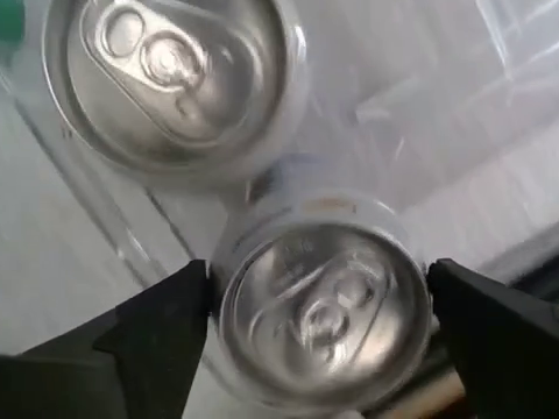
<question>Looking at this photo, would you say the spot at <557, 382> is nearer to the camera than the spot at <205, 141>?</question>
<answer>Yes.</answer>
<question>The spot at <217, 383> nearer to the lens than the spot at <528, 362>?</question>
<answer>No.</answer>
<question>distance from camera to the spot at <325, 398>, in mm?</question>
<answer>95 mm.</answer>
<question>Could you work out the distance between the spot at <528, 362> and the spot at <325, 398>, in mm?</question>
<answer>49 mm.</answer>
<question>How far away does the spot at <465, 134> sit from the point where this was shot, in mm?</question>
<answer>218 mm.</answer>
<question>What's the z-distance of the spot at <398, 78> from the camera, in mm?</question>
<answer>211 mm.</answer>
